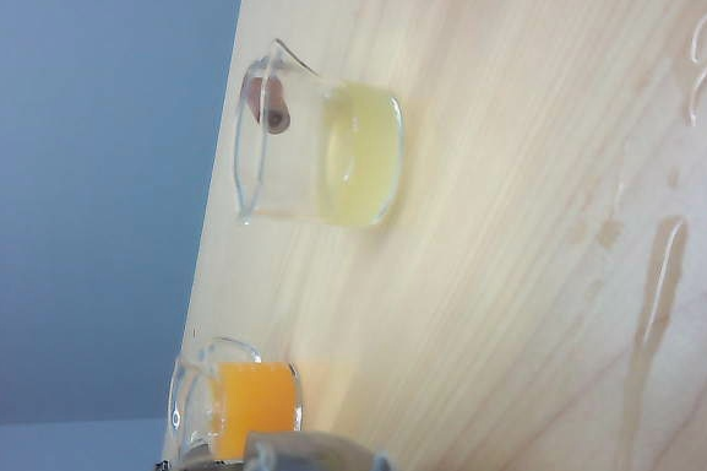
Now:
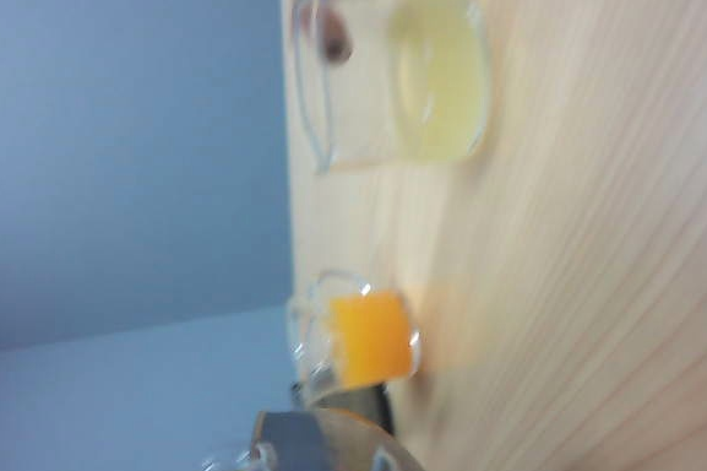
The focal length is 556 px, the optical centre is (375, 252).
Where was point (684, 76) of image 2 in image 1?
[541, 151]
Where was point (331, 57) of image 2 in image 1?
[271, 124]
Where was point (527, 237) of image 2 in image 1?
[415, 293]
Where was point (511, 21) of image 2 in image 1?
[424, 115]
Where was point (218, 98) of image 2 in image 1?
[143, 188]
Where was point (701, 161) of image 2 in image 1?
[549, 213]
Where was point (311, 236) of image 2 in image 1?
[211, 323]
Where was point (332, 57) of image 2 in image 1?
[272, 125]
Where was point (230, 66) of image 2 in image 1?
[163, 160]
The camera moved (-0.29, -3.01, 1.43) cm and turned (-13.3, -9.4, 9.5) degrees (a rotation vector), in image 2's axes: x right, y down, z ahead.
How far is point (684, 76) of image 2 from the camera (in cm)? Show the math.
Match in image 1: (541, 151)
Lens distortion: small
Without the rotation = (541, 151) rotated by (13.3, 9.4, -9.5) degrees = (631, -42)
Shift in y = -42 - 76 = -118 px
Pixels from centre = -42 - 252 = -294 px
Depth = (focal length * move down - pixels from centre * move ahead) / shift = (556 * (-3.01) - (-294) * 1.43) / (-118) = (-1673.56 - (-420.42)) / (-118) = -1253.14 / (-118) = 10.6 cm
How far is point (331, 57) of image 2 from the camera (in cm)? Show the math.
Match in image 1: (271, 124)
Lens distortion: small
Without the rotation = (271, 124) rotated by (13.3, 9.4, -9.5) degrees = (327, -4)
Shift in y = -4 - 57 = -61 px
Pixels from centre = -4 - 252 = -256 px
Depth = (focal length * move down - pixels from centre * move ahead) / shift = (556 * (-3.01) - (-256) * 1.43) / (-61) = (-1673.56 - (-366.08)) / (-61) = -1307.48 / (-61) = 21.4 cm
